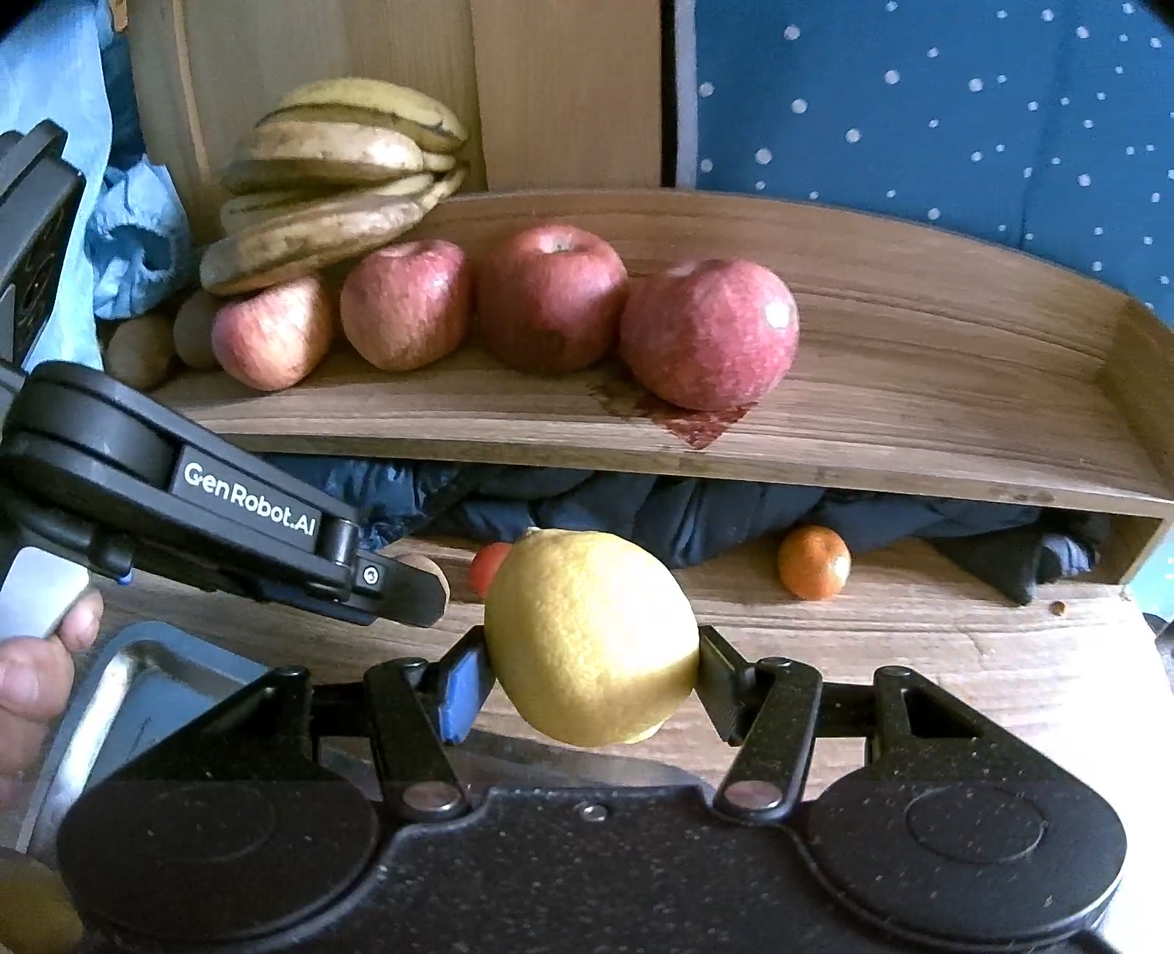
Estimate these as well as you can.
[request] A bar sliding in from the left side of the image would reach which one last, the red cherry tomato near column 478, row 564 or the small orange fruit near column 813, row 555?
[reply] The small orange fruit.
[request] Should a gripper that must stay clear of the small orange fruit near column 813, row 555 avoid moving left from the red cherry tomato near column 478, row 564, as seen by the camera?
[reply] No.
